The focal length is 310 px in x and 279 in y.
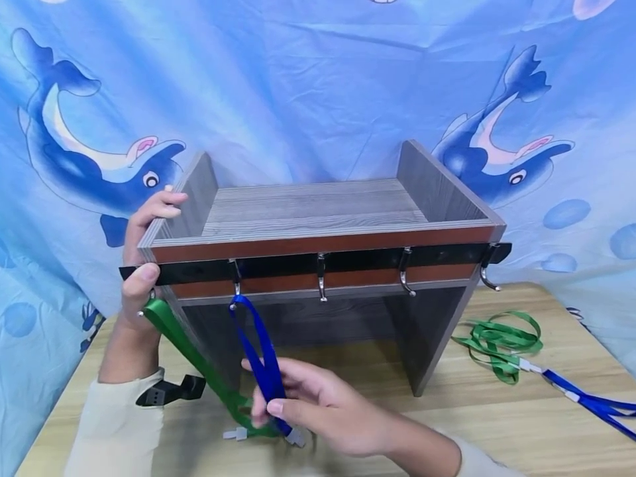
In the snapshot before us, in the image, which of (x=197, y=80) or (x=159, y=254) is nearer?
(x=159, y=254)

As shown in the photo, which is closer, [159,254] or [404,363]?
[159,254]

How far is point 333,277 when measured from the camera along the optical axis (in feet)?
1.147

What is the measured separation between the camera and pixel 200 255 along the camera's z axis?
0.264 meters

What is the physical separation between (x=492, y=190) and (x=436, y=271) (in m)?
0.225

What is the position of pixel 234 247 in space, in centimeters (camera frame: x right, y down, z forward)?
(-7.2, 0.9, 26.3)

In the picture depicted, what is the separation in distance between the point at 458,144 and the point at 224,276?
426mm

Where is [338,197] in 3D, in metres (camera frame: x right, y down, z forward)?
(0.032, -0.070, 0.477)

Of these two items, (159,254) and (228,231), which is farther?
(228,231)

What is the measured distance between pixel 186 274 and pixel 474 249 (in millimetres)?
288

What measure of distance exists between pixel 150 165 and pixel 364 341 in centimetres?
51.9

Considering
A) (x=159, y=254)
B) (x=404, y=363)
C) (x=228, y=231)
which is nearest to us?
(x=159, y=254)

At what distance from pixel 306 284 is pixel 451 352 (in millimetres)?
427

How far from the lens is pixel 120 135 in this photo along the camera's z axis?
0.428 m

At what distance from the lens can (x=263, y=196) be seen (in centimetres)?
48.6

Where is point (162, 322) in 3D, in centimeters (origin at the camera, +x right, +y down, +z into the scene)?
(-14.1, 8.5, 27.6)

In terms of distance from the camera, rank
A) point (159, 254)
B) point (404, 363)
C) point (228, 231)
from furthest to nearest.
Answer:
point (404, 363) > point (228, 231) > point (159, 254)

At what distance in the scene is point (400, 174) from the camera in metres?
0.507

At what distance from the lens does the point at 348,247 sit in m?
0.276

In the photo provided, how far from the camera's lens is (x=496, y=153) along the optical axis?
0.507 metres

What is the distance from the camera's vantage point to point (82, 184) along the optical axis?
0.458m

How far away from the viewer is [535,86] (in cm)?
43.5

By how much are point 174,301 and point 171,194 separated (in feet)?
0.389
